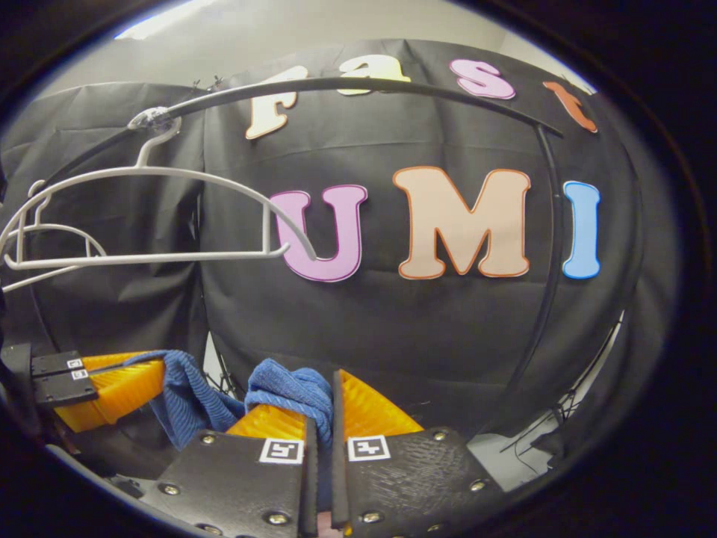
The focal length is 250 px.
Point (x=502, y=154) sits 46.6 centimeters from the camera.
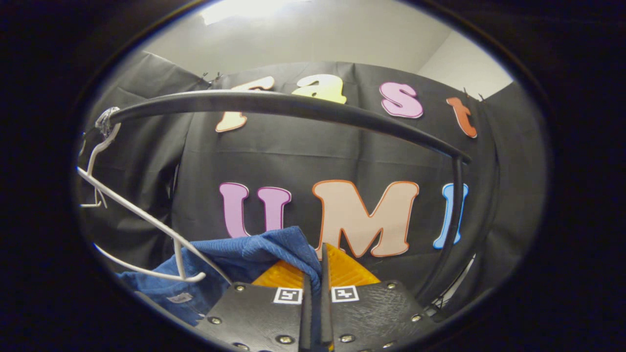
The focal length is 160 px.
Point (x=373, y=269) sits 44.0 centimeters from the camera.
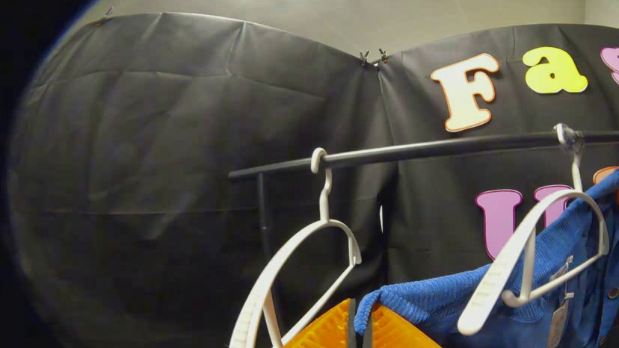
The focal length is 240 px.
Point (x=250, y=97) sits 62.4 centimeters from the camera.
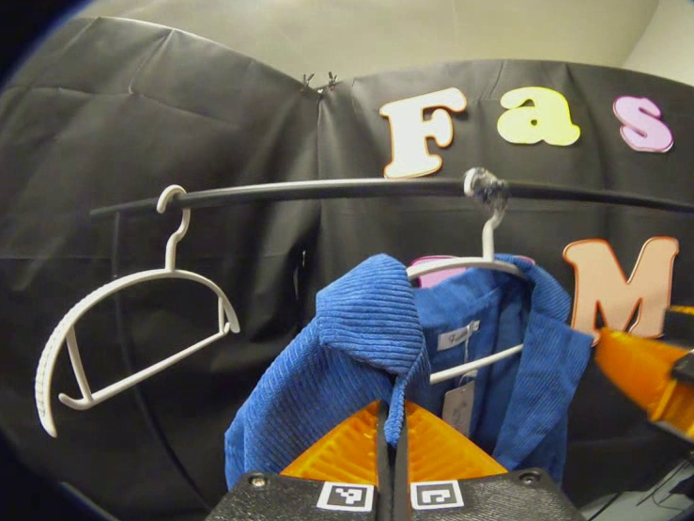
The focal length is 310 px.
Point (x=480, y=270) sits 23.7 centimeters from the camera.
